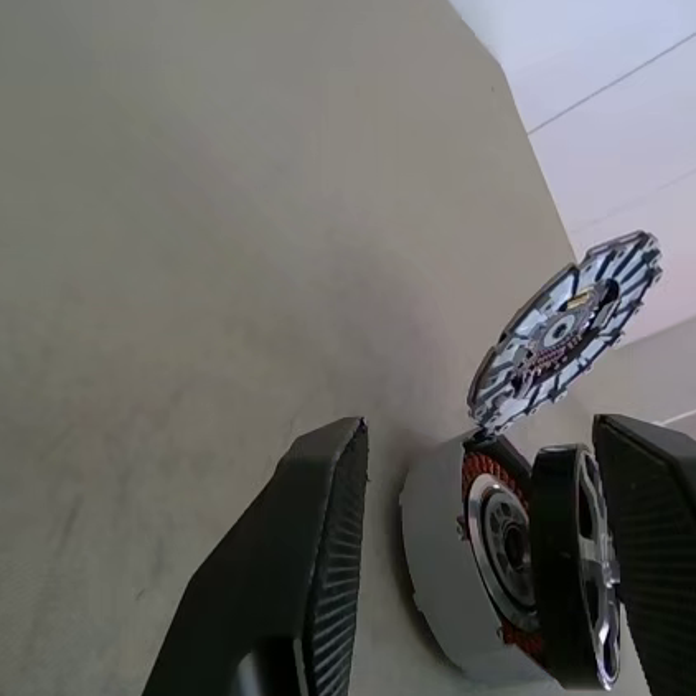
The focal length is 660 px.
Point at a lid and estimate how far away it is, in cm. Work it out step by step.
Pixel: (612, 286)
Edges: (474, 420), (655, 239)
Size in pixels = √((655 − 474)² + (420 − 239)²) = 256 px
Actual size ≈ 8.8 cm
Distance = focal length × actual size / size in pixels = 660 × 8.8 / 256 = 22.7 cm
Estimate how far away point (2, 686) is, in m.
0.102
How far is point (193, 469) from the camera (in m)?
0.153
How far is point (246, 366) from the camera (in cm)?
18.3
